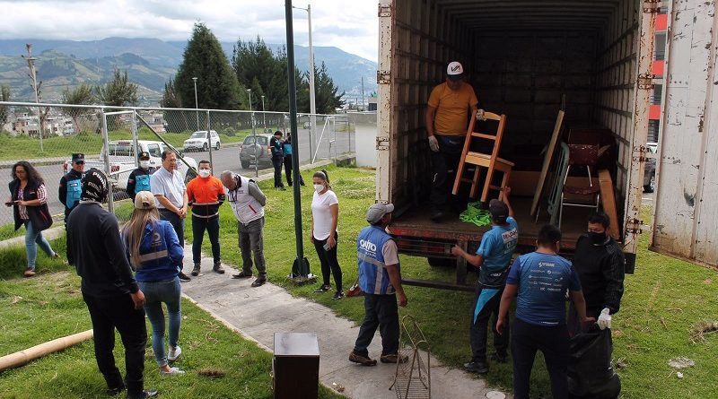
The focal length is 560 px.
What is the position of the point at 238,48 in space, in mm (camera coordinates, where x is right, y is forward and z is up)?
(-12766, 59344, 15946)

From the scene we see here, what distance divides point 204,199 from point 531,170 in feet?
15.8

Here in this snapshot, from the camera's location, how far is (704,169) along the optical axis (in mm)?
4352

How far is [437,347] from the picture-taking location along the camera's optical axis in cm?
584

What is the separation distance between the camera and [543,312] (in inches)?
162

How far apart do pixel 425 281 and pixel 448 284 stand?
0.97ft

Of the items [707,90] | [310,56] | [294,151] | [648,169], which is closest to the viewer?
[707,90]

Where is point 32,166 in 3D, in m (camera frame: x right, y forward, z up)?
(-4.64, 7.98, 0.47)

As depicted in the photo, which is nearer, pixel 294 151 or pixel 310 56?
pixel 294 151

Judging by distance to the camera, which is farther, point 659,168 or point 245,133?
point 245,133

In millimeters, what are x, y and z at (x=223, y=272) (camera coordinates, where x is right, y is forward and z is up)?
(-2046, 8500, -1101)

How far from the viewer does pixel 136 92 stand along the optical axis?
47.5m

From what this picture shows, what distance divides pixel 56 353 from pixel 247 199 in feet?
10.3

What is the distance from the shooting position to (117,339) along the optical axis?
575 cm

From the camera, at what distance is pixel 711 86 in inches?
166

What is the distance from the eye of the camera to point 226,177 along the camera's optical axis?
7.61 metres

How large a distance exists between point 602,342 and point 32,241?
731 cm

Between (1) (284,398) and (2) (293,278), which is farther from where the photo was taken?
(2) (293,278)

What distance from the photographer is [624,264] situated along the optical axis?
471 centimetres

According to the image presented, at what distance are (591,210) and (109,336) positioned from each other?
5.24 meters

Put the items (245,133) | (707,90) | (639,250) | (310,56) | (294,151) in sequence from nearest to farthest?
1. (707,90)
2. (294,151)
3. (639,250)
4. (245,133)
5. (310,56)

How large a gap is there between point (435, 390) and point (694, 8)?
3753 mm

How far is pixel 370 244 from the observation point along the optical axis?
5199mm
